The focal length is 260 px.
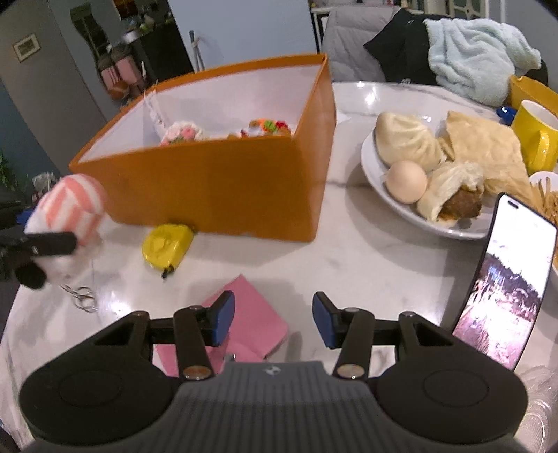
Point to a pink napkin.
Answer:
(251, 321)

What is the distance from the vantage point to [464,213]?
188mm

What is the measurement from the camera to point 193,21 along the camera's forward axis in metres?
1.277

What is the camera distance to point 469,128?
227 mm

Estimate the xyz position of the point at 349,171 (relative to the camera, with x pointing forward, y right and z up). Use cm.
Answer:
(29.3, 8.8, 7.5)

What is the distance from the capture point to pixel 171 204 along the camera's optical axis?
0.815 ft

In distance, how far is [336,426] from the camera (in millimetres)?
39

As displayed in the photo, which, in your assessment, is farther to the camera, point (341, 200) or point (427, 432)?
point (341, 200)

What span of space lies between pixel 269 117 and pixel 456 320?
0.358 meters

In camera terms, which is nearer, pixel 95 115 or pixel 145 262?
pixel 145 262

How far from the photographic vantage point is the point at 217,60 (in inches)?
60.49

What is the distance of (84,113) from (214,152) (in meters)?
2.617

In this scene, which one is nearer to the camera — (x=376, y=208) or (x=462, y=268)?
(x=462, y=268)

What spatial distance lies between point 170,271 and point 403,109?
421mm

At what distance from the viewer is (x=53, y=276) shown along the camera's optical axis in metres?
0.165

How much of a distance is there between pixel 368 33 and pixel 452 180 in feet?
2.373

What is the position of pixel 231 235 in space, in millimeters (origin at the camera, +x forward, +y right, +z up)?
(272, -46, 0)

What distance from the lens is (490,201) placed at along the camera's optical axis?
0.624 ft

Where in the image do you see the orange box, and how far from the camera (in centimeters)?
[216,188], 21.2 centimeters
